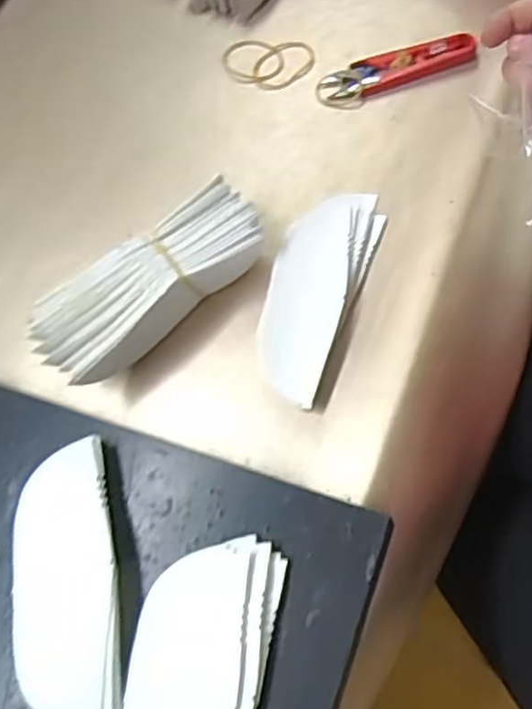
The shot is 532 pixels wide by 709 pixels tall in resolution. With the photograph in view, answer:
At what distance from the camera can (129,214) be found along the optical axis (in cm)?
49.7

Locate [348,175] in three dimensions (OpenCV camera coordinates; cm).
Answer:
(5.9, -12.8, 47.2)

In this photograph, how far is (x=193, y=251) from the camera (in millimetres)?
425

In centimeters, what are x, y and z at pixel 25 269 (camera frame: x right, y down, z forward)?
(-15.9, -6.1, 49.9)

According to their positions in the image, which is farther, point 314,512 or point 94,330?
point 94,330

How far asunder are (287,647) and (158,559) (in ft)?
0.275

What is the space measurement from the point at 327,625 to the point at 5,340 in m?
0.279

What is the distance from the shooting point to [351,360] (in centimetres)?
44.2

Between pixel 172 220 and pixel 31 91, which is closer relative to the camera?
pixel 172 220

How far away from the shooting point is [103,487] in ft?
1.316

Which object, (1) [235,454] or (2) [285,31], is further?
(2) [285,31]

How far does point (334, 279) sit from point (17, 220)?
9.05 inches

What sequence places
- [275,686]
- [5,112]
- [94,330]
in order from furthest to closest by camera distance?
1. [5,112]
2. [94,330]
3. [275,686]

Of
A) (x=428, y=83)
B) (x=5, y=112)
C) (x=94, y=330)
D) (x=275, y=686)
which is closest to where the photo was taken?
(x=275, y=686)

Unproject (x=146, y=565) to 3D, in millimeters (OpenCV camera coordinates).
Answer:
(-59, 110, 399)

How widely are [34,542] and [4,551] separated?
0.042m

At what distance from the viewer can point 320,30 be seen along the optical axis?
51.2cm

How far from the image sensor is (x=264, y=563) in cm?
37.9

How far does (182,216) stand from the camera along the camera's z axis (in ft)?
1.421

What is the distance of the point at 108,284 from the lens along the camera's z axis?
43.0cm

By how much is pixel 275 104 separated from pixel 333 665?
0.369 metres

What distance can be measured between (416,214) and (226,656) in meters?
0.285

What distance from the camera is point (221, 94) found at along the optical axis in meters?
0.517
